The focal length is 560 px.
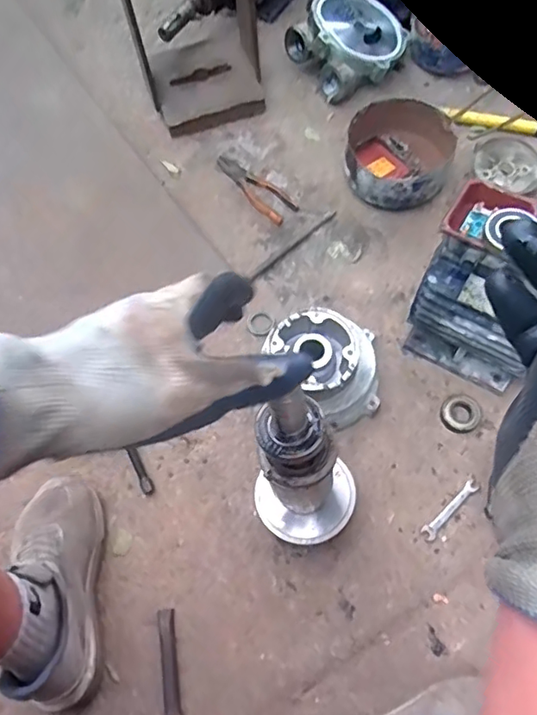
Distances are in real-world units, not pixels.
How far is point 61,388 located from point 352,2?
118.1cm

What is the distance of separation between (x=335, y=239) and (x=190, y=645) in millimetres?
711

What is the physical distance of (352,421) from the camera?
2.843ft

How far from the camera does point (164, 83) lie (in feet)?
3.686

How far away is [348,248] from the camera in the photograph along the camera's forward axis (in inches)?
40.15

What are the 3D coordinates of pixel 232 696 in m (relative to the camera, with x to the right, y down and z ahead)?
(-0.048, 0.446, 0.701)

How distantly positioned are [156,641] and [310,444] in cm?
41.2

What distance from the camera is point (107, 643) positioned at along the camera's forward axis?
74.4 cm

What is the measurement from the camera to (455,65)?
3.817 feet

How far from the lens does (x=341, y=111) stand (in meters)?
1.168

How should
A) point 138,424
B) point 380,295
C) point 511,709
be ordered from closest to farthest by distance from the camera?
point 511,709
point 138,424
point 380,295

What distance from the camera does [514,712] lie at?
158 millimetres

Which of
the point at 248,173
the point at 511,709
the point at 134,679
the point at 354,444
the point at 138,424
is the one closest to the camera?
the point at 511,709

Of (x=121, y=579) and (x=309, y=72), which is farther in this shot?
(x=309, y=72)

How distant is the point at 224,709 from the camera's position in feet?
2.283

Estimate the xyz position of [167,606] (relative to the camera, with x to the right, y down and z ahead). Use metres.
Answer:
(-0.142, 0.351, 0.763)

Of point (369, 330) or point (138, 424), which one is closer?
point (138, 424)

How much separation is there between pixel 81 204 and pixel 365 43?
2.189 feet

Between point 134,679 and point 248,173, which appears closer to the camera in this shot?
point 134,679

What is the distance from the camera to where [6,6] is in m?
1.433

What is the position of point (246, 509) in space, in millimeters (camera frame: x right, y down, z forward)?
(-33, 229, 819)

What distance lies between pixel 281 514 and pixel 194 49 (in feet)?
3.097

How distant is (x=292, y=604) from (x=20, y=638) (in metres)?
0.344
